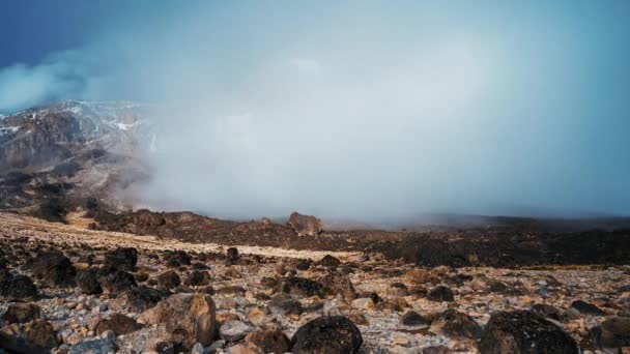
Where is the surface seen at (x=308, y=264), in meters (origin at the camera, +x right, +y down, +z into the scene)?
(-0.48, 6.30, 30.92)

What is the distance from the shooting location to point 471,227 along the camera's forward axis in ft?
220

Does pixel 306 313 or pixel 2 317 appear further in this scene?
pixel 306 313

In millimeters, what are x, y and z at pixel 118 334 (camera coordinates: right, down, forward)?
(-4515, 3633, 9875)

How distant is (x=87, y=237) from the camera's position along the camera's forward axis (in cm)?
4431

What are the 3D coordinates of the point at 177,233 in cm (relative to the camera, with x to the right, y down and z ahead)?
(-1731, 712, 5416)

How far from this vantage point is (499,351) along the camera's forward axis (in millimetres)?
9078

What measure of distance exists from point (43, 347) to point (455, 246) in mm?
34447

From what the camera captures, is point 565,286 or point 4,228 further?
point 4,228

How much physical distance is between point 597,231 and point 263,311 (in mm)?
44194

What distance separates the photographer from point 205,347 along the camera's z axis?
9430 mm

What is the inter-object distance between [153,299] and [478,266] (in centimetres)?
2790

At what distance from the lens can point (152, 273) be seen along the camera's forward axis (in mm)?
23516

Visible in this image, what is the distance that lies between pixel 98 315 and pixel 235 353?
515 cm

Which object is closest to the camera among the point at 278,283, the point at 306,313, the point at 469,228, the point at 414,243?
the point at 306,313

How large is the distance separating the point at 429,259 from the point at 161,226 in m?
38.4

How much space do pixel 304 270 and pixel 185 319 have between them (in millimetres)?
19777

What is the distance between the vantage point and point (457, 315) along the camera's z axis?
39.2 feet

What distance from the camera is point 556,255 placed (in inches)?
1574

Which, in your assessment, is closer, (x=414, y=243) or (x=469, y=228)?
(x=414, y=243)

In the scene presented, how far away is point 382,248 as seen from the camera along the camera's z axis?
4500 centimetres

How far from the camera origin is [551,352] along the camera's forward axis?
29.2 ft

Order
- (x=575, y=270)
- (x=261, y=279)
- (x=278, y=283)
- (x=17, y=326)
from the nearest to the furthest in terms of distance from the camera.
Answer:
1. (x=17, y=326)
2. (x=278, y=283)
3. (x=261, y=279)
4. (x=575, y=270)
